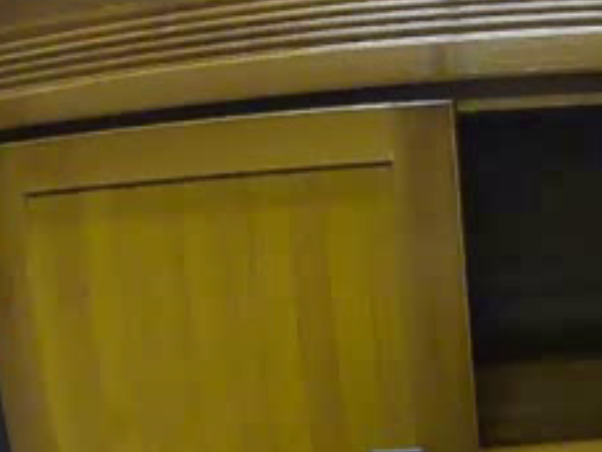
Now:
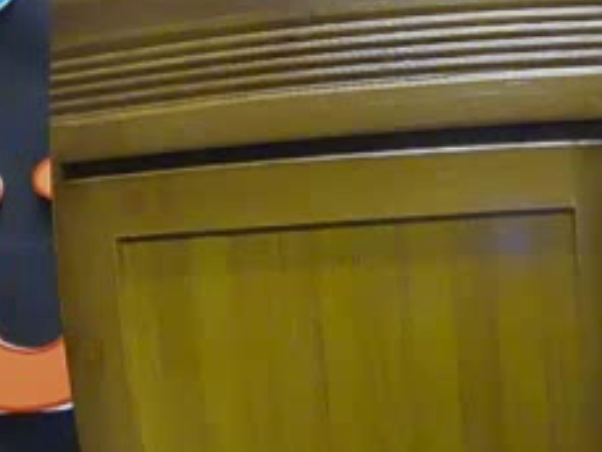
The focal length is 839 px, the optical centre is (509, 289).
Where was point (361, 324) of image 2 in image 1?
[215, 263]
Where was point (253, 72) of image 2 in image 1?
[130, 52]
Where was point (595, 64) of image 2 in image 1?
[417, 35]
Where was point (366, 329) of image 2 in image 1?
[220, 268]
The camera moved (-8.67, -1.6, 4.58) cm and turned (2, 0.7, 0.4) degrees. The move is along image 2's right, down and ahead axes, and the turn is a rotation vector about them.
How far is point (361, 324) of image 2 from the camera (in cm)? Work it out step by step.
Match in image 1: (215, 263)
Lens distortion: too large to triangulate
Depth ≈ 34.6 cm
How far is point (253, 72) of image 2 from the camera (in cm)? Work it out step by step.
Match in image 1: (130, 52)
Lens distortion: too large to triangulate
Depth ≈ 33.4 cm
